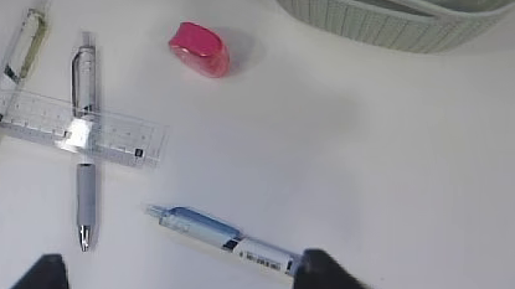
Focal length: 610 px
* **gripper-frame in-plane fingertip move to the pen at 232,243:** Right 4 cm, down 14 cm.
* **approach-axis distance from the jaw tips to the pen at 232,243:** 21 cm.
